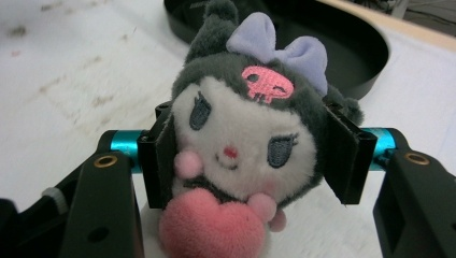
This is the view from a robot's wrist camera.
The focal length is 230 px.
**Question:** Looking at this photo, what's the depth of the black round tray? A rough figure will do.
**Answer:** 28 cm

